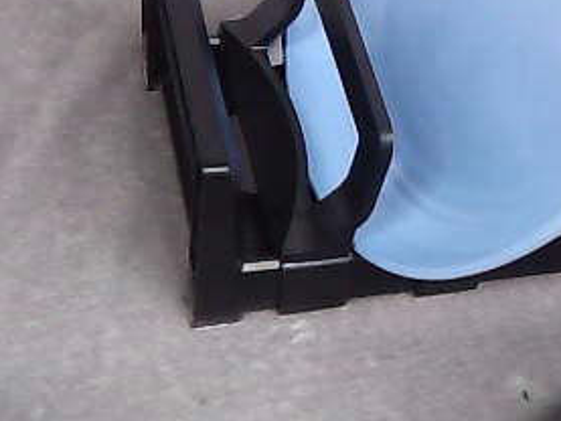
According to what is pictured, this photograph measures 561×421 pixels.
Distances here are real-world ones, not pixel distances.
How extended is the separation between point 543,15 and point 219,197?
0.357ft

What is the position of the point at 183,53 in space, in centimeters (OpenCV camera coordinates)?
(-2.8, -4.5, 27.8)

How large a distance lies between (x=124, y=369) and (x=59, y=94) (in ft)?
0.396

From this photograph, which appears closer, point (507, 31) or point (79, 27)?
point (507, 31)

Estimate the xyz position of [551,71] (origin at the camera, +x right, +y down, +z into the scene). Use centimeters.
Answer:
(7.8, -4.0, 26.4)

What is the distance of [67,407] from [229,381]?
0.165 feet

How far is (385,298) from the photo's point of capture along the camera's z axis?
12.87 inches

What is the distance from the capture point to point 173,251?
32.9 cm

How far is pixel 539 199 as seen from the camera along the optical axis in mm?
247

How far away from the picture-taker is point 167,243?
330mm

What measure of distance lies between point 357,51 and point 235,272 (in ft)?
0.258

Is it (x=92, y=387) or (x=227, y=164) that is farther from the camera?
(x=92, y=387)

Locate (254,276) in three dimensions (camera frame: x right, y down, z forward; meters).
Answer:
(-0.009, 0.022, 0.303)

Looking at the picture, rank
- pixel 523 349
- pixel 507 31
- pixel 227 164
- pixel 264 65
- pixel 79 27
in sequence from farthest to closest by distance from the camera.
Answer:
pixel 79 27 > pixel 264 65 > pixel 523 349 > pixel 507 31 > pixel 227 164

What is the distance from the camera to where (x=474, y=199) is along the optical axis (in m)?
0.287

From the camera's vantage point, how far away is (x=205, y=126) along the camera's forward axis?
259 millimetres

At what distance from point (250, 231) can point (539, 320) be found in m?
0.111

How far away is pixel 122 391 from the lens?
11.57 inches

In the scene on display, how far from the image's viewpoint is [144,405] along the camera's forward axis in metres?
0.291

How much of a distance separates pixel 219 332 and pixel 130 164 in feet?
0.254

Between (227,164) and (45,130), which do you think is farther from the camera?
(45,130)

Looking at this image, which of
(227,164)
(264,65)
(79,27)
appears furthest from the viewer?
(79,27)

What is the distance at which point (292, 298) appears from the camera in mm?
312
